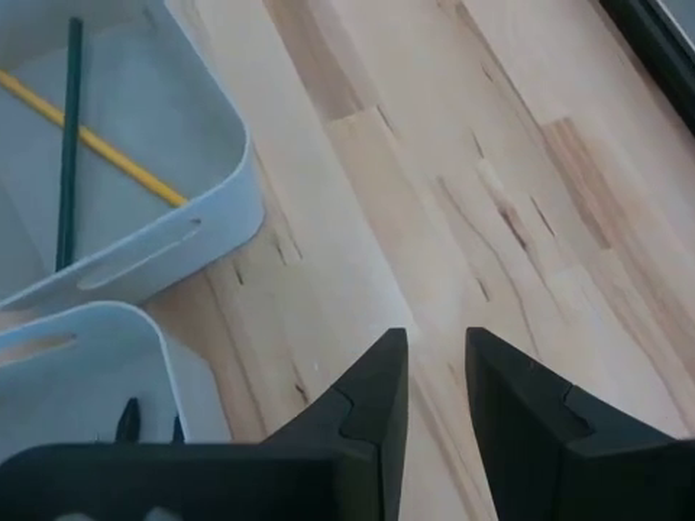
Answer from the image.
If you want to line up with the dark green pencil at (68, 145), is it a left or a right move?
Left

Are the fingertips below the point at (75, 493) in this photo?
No

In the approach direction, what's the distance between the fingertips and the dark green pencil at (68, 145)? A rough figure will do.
19 centimeters

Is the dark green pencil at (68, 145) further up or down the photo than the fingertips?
Up

